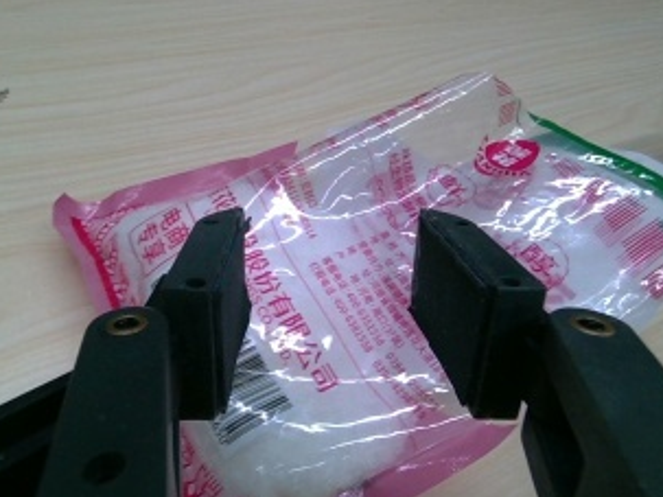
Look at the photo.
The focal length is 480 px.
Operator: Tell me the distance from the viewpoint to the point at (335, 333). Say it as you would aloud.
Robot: Fifteen centimetres
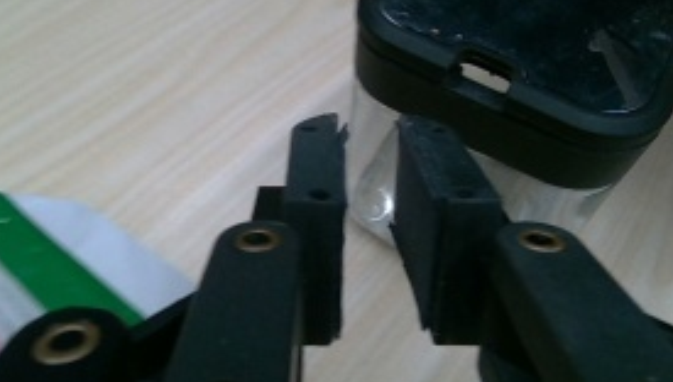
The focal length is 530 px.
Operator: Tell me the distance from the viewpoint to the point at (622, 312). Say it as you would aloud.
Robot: Six centimetres
